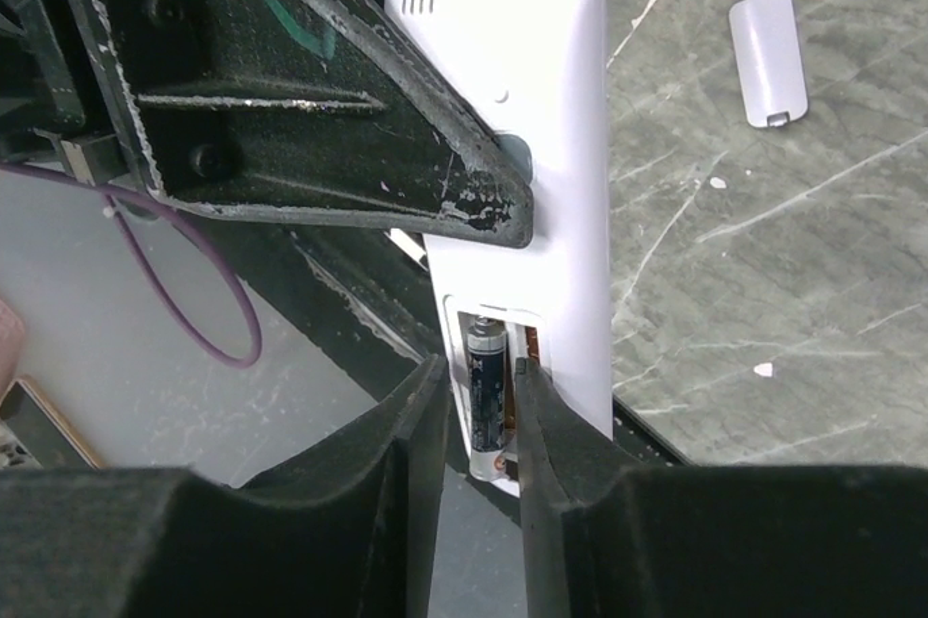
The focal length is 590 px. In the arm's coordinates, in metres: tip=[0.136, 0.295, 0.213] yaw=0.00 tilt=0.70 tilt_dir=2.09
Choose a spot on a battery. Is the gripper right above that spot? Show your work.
Battery: at (484, 395)
Where the gripper would land: (479, 364)
Offset right in the image ≈ 0.002 m
Offset up in the image ≈ -0.007 m
Image right, in the arm's axes = (cos(yaw), sin(yaw)) = (cos(0.00), sin(0.00)) = (1.000, 0.000)
Image up, in the arm's axes = (-sin(yaw), cos(yaw)) = (0.000, 1.000)
Move = offset right * image right + offset up * image up = 0.002 * (1.000, 0.000) + (-0.007) * (0.000, 1.000) = (0.002, -0.007) m
Target = tip + move = (0.136, 0.295) + (0.002, -0.007) = (0.138, 0.288) m
Distance to move = sqrt(0.002^2 + (-0.007)^2) = 0.007 m
Lined up (within 0.02 m)? 0.007 < 0.02, so yes
